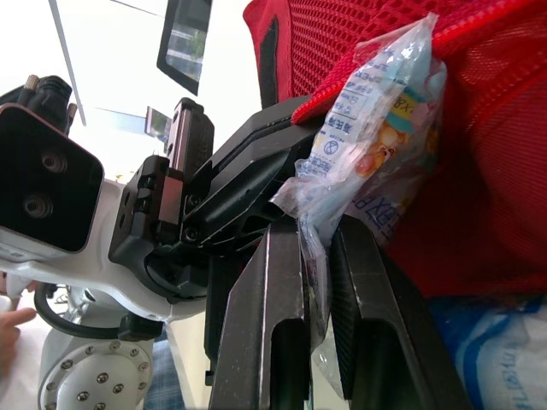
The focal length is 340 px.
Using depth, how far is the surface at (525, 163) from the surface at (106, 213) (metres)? 0.132 metres
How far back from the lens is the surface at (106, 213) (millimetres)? 128 millimetres
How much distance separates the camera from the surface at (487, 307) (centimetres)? 8.1 centimetres
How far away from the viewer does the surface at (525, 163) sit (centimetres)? 6.8 centimetres
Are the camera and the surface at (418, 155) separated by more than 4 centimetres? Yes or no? yes
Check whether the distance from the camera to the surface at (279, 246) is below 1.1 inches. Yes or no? no
